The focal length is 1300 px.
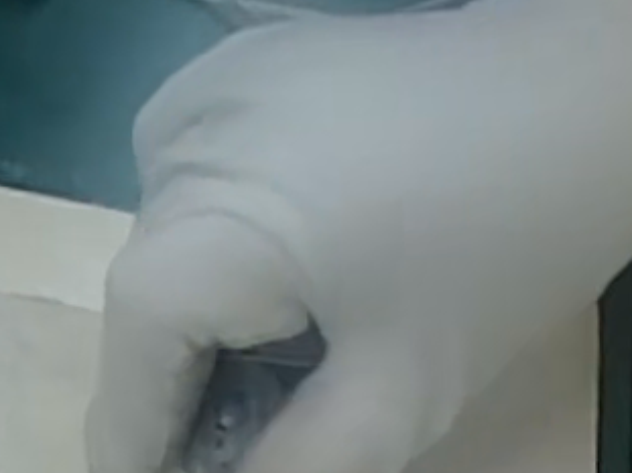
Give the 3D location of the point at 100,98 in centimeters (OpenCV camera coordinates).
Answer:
(-6.0, -3.9, 36.3)

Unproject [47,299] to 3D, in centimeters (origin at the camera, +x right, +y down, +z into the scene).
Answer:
(-6.4, 1.5, 30.6)

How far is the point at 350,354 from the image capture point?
0.790 feet

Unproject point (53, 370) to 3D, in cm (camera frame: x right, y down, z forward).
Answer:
(-5.9, 3.0, 29.0)

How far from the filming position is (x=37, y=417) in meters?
0.281

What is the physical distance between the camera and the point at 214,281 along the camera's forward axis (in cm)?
22.5

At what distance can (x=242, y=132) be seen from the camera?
23.8 centimetres

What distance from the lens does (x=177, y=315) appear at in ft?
0.739

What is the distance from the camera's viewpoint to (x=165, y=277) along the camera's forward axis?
8.95 inches

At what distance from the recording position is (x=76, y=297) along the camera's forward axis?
0.307 meters

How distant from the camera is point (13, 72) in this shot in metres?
0.368

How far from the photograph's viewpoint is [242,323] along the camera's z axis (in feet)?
0.746
